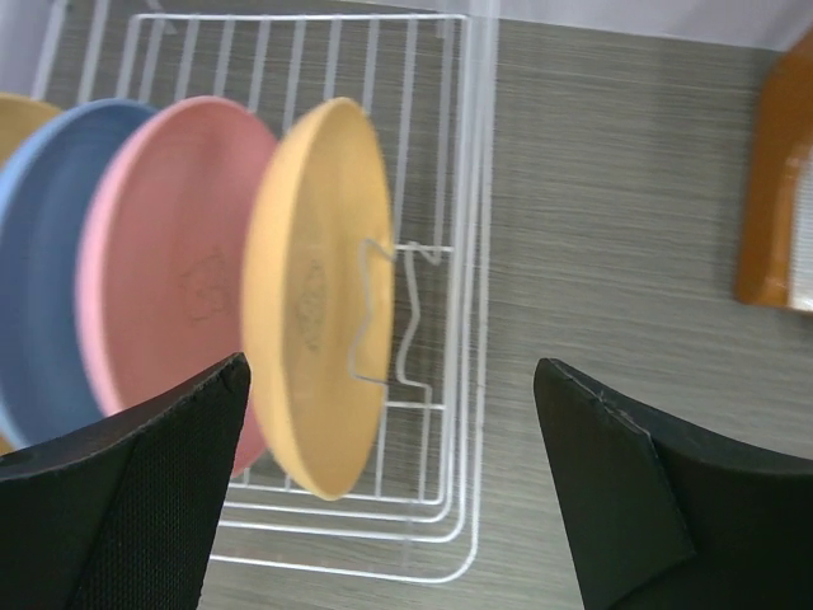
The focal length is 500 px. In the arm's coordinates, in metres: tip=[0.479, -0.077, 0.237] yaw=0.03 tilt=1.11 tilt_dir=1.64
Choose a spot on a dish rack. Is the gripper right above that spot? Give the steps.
Dish rack: at (419, 69)
Spot straight below the gripper: (420, 402)
Gap right in the picture ≈ 0.001 m
Gap up in the picture ≈ 0.263 m
Picture right, in the arm's axes = (cos(yaw), sin(yaw)) = (cos(0.03), sin(0.03)) = (1.000, 0.030)
Picture up, in the arm's axes = (-sin(yaw), cos(yaw)) = (-0.030, 1.000)
Move = gap right * picture right + gap up * picture up = 0.001 * (1.000, 0.030) + 0.263 * (-0.030, 1.000) = (-0.007, 0.263) m
Goal = tip + move = (0.479, -0.077) + (-0.007, 0.263) = (0.472, 0.186) m
Distance to move = sqrt((-0.007)^2 + 0.263^2) = 0.263 m
Lined up (within 0.02 m)? 0.263 >= 0.02, so no
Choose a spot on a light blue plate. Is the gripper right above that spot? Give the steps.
Light blue plate: at (48, 178)
Spot straight below the gripper: (420, 402)
Gap right in the picture ≈ -0.165 m
Gap up in the picture ≈ 0.094 m
Picture right, in the arm's axes = (cos(yaw), sin(yaw)) = (cos(0.03), sin(0.03)) = (1.000, 0.030)
Picture up, in the arm's axes = (-sin(yaw), cos(yaw)) = (-0.030, 1.000)
Move = gap right * picture right + gap up * picture up = -0.165 * (1.000, 0.030) + 0.094 * (-0.030, 1.000) = (-0.168, 0.089) m
Goal = tip + move = (0.479, -0.077) + (-0.168, 0.089) = (0.311, 0.012) m
Distance to move = sqrt((-0.168)^2 + 0.089^2) = 0.190 m
Lined up (within 0.02 m)? 0.190 >= 0.02, so no
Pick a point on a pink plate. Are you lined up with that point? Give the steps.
Pink plate: at (170, 209)
Spot straight below the gripper: (420, 402)
Gap right in the picture ≈ -0.116 m
Gap up in the picture ≈ 0.086 m
Picture right, in the arm's axes = (cos(yaw), sin(yaw)) = (cos(0.03), sin(0.03)) = (1.000, 0.030)
Picture up, in the arm's axes = (-sin(yaw), cos(yaw)) = (-0.030, 1.000)
Move = gap right * picture right + gap up * picture up = -0.116 * (1.000, 0.030) + 0.086 * (-0.030, 1.000) = (-0.119, 0.083) m
Goal = tip + move = (0.479, -0.077) + (-0.119, 0.083) = (0.360, 0.006) m
Distance to move = sqrt((-0.119)^2 + 0.083^2) = 0.145 m
Lined up (within 0.02 m)? 0.145 >= 0.02, so no
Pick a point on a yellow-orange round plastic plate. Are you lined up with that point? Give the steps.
Yellow-orange round plastic plate: at (23, 115)
Spot straight below the gripper: (420, 402)
Gap right in the picture ≈ -0.208 m
Gap up in the picture ≈ 0.145 m
Picture right, in the arm's axes = (cos(yaw), sin(yaw)) = (cos(0.03), sin(0.03)) = (1.000, 0.030)
Picture up, in the arm's axes = (-sin(yaw), cos(yaw)) = (-0.030, 1.000)
Move = gap right * picture right + gap up * picture up = -0.208 * (1.000, 0.030) + 0.145 * (-0.030, 1.000) = (-0.212, 0.139) m
Goal = tip + move = (0.479, -0.077) + (-0.212, 0.139) = (0.267, 0.062) m
Distance to move = sqrt((-0.212)^2 + 0.139^2) = 0.254 m
Lined up (within 0.02 m)? 0.254 >= 0.02, so no
